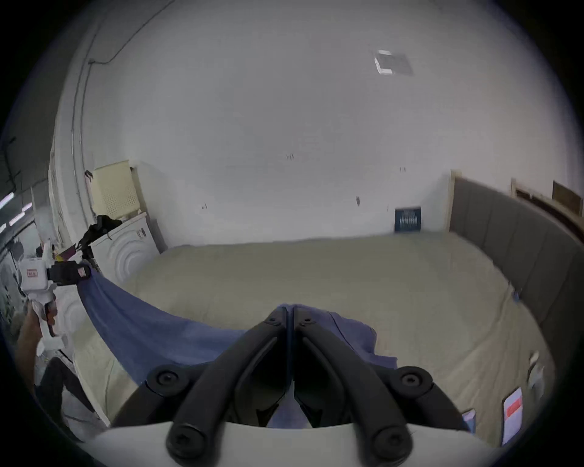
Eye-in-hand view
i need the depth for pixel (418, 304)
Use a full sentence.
The camera sees pixel (418, 304) at a depth of 41.4cm.

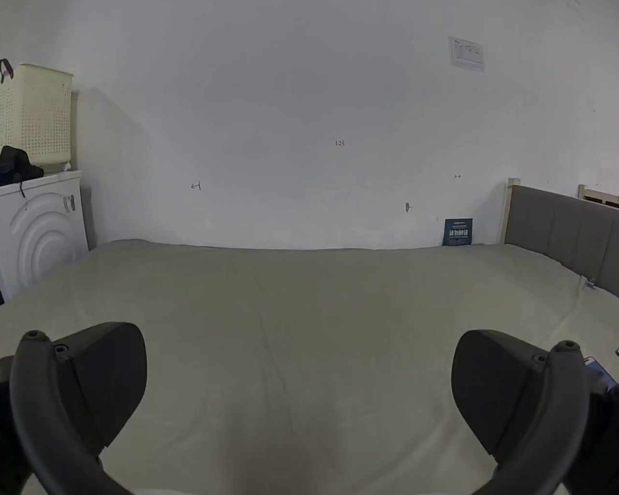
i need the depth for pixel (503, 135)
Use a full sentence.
The camera sees pixel (503, 135) at a depth of 115.6cm.

